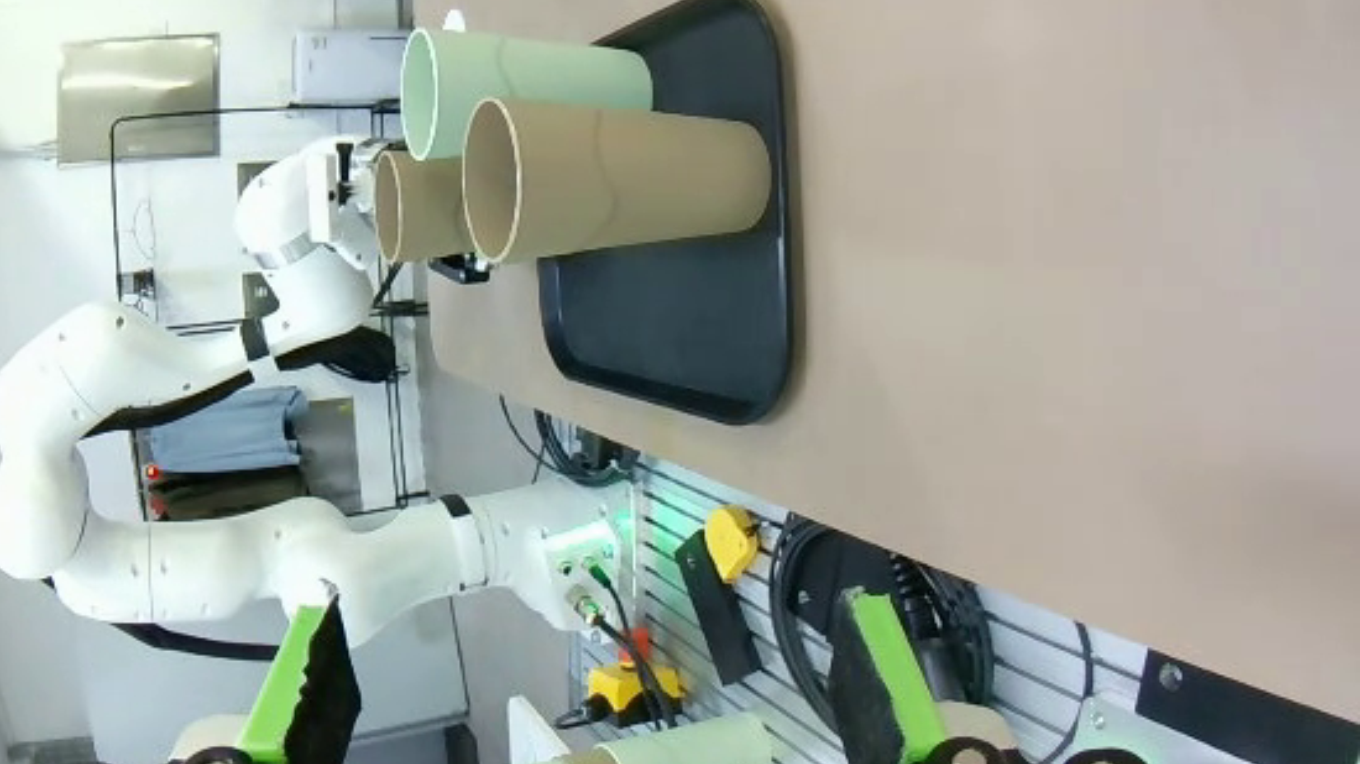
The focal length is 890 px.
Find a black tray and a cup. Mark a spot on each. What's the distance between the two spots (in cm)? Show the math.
Black tray: pixel (681, 327), depth ≈ 60.2 cm
Cup: pixel (451, 72), depth ≈ 52.2 cm
Offset in the image plane ≈ 21.2 cm
Depth offset = 60.2 − 52.2 = 8.0 cm
Straight-line distance = √(offset in the image plane² + depth offset²) = √(21.2² + 8.0²) = 22.7 cm
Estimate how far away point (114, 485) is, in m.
4.02
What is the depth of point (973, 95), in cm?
35.7
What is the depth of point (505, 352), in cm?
92.0
